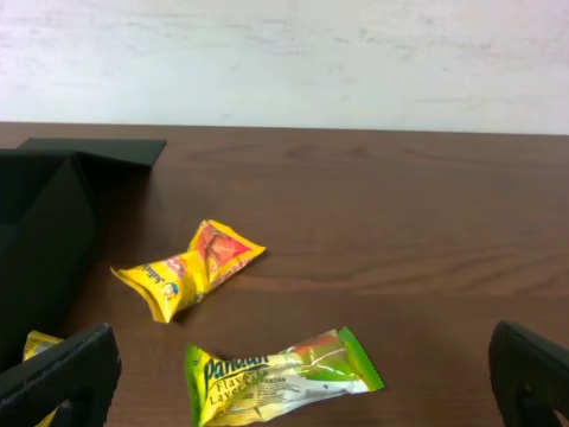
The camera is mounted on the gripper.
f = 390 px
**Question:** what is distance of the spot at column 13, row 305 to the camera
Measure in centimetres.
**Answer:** 24.7 cm

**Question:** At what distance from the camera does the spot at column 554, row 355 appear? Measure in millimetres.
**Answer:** 72 mm

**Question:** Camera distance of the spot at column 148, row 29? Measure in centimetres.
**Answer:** 54.8 cm

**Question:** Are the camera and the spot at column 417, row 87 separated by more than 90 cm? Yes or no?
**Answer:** no

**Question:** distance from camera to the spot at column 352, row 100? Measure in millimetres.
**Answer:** 590 mm

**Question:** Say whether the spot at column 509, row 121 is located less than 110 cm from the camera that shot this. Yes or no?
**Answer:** yes

